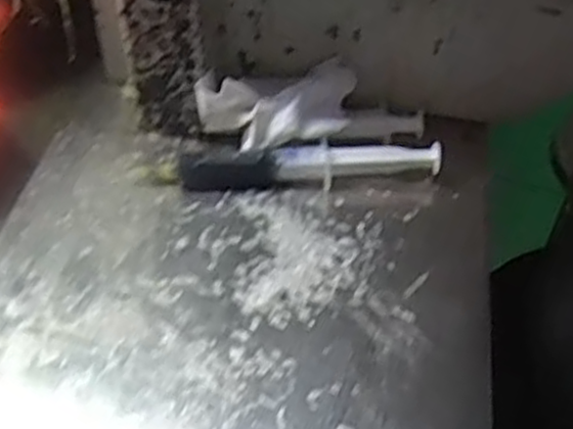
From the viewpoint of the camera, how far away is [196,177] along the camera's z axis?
410 millimetres

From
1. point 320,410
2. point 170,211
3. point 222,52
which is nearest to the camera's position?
point 320,410

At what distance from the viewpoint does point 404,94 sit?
44.6 centimetres

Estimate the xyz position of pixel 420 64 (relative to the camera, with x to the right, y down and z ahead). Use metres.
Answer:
(0.073, -0.082, 0.433)

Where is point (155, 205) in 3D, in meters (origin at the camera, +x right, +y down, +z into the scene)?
(-0.067, -0.004, 0.404)

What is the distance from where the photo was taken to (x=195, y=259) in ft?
1.24

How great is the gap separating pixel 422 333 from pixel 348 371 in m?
0.04

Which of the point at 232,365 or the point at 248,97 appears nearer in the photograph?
the point at 232,365

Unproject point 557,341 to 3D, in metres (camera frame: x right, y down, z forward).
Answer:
(0.152, 0.071, 0.440)

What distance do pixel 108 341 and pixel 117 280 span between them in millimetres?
34

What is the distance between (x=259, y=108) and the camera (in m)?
0.41

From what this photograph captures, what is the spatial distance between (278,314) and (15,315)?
118mm

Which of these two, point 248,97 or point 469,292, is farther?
point 248,97

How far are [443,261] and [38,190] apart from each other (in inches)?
8.27

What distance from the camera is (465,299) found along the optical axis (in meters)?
0.36

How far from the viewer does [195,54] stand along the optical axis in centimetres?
40.0

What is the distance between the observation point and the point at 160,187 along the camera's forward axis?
16.18 inches

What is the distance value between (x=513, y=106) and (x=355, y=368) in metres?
0.19

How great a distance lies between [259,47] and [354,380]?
20.0 cm

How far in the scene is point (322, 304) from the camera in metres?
0.36

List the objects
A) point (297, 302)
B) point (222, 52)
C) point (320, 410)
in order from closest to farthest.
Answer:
point (320, 410)
point (297, 302)
point (222, 52)

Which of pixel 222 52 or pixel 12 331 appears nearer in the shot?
pixel 12 331

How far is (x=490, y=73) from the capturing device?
431 mm
